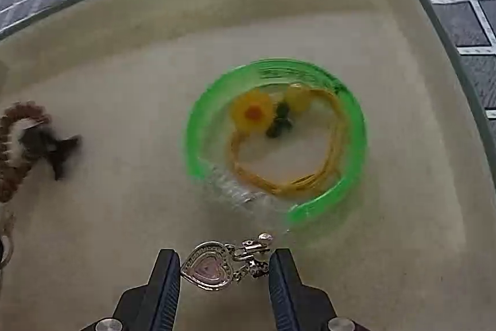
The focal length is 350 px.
- How wide is the silver heart pendant, so I know how far to open the claw?
(A) 57 mm
(B) 19 mm
(C) 33 mm
- (B) 19 mm
- Distance of the silver heart pendant from the lens?
(A) 233 mm
(B) 128 mm
- (B) 128 mm
